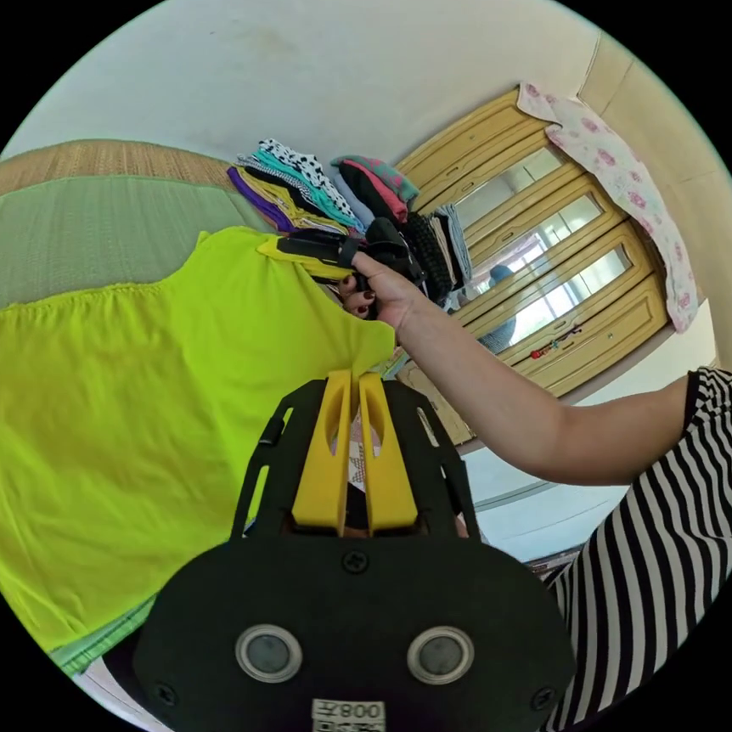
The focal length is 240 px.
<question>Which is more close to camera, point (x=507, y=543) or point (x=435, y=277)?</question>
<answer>point (x=435, y=277)</answer>
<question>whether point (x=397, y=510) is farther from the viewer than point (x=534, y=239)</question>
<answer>No</answer>
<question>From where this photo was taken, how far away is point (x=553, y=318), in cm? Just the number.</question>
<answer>121.8</answer>
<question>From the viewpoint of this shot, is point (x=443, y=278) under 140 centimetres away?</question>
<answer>Yes</answer>
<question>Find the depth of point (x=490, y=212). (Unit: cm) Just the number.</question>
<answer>118.8</answer>
